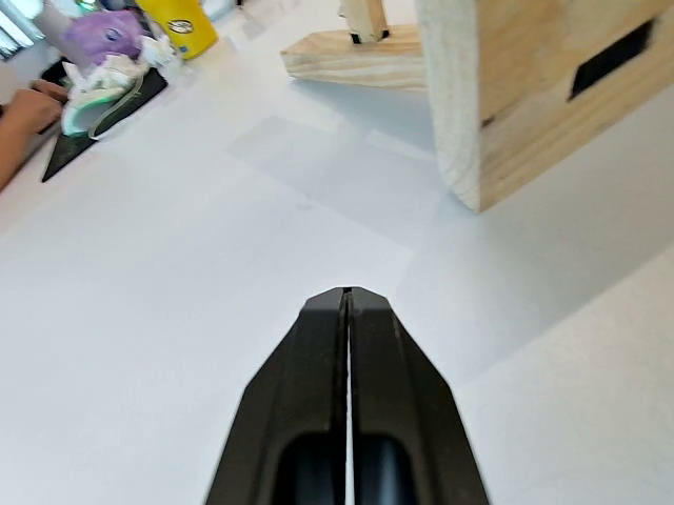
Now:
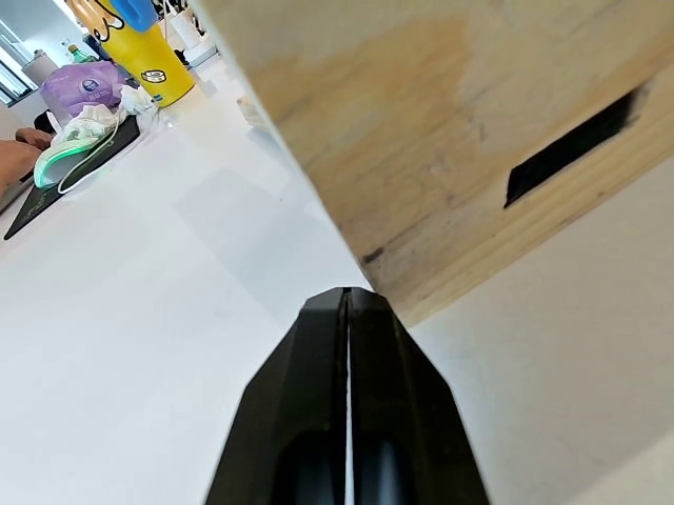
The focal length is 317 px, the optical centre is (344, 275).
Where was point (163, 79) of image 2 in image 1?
[190, 30]
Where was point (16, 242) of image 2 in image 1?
[55, 184]
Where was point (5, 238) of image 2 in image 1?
[42, 180]
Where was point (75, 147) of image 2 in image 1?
[102, 96]
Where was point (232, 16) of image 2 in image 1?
out of view
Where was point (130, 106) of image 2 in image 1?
[151, 58]
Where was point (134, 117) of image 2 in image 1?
[156, 70]
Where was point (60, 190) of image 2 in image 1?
[93, 137]
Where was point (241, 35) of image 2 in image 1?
out of view
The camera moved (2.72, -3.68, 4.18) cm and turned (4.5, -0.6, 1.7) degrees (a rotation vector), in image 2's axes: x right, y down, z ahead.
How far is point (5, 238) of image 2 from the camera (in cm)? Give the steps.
In image 1: (42, 180)
Lens distortion: small
Corrected for the turn = (42, 180) rotated by (-4.5, 0.6, -1.7) degrees = (52, 216)
Parallax in x = 52 − 5 = 47 px
Pixels from centre = 52 − 344 = -292 px
Depth = (focal length × move right − pixels from centre × move ahead) ÷ parallax = (317 × 2.72 − (-292) × 4.18) ÷ 47 = (862.24 − (-1220.56)) ÷ 47 = 2082.8 ÷ 47 = 44.3 cm
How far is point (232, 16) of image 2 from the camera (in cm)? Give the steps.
In image 1: out of view, so can't triangulate
Depth by eye ≈ 5.0 cm
